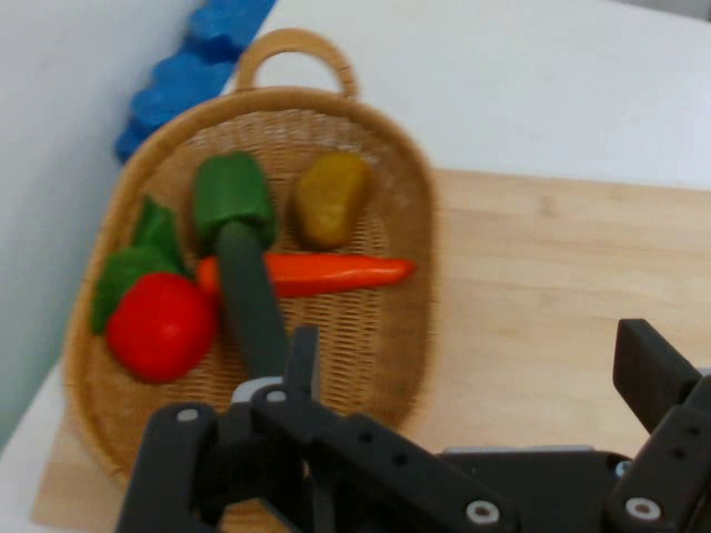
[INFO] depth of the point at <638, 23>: 74 centimetres
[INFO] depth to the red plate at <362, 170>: not in the image
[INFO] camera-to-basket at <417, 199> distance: 57 centimetres
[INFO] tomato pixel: <162, 327>
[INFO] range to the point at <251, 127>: 61 centimetres
